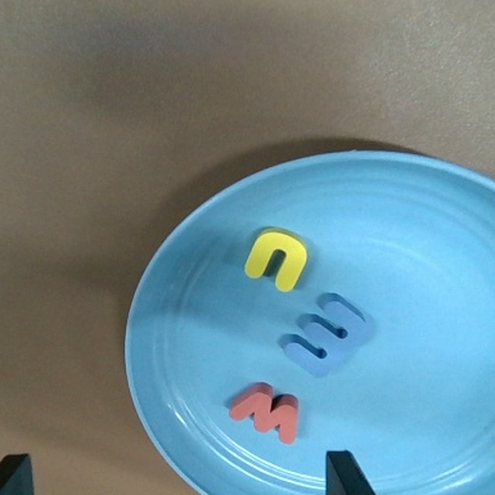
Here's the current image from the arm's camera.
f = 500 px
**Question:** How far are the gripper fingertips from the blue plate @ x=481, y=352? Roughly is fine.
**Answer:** It measures 143 mm.

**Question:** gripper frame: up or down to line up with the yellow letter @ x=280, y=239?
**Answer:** It's up in the gripper's frame.

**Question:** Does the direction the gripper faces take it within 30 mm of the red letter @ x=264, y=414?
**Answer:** no

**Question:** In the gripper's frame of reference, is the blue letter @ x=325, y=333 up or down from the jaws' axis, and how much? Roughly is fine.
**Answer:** You'd move 29 mm up.

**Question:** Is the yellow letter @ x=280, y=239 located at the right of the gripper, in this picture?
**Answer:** yes

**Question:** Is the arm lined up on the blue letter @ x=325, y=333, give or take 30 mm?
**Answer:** no

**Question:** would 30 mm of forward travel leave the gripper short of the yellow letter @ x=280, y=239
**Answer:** yes

